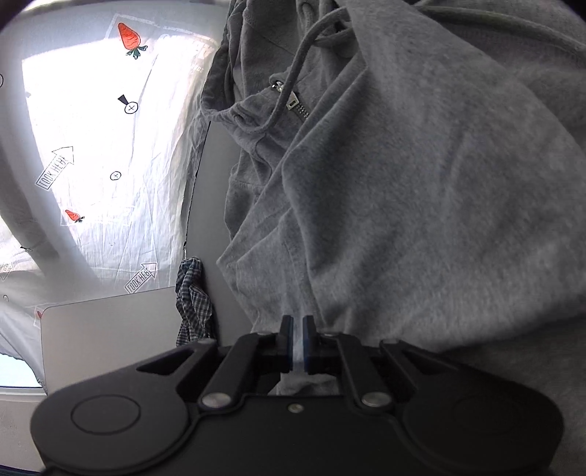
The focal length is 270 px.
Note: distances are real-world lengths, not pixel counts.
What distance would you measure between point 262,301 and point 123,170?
1.691 ft

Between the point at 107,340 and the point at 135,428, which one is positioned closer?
the point at 135,428

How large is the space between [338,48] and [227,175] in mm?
273

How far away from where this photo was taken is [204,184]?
1.660ft

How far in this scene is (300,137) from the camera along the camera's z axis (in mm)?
153

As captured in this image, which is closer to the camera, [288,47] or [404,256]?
[404,256]

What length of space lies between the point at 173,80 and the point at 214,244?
30.9 cm

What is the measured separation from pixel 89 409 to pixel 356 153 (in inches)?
5.48

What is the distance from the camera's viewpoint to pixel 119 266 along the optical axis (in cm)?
75.7

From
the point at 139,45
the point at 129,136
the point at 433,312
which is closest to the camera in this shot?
the point at 433,312

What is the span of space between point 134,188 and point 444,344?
2.272 feet

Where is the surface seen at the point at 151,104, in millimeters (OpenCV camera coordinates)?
(-271, -274, 391)

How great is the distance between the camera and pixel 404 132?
103 millimetres

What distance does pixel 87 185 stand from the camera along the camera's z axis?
1.550 feet

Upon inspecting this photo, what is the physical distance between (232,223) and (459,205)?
0.239m

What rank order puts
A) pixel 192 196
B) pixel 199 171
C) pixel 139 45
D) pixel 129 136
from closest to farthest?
pixel 139 45 → pixel 129 136 → pixel 199 171 → pixel 192 196

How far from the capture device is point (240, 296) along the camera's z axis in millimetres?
263

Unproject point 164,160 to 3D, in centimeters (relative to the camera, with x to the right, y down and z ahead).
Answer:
(-30.7, -21.5, 54.3)

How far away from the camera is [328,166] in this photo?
0.128m

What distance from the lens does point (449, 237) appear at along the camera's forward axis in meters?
0.093

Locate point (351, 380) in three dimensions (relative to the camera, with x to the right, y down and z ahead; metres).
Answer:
(0.014, 0.033, 0.066)

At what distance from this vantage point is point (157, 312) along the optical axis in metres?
0.781

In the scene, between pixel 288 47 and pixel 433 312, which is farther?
pixel 288 47
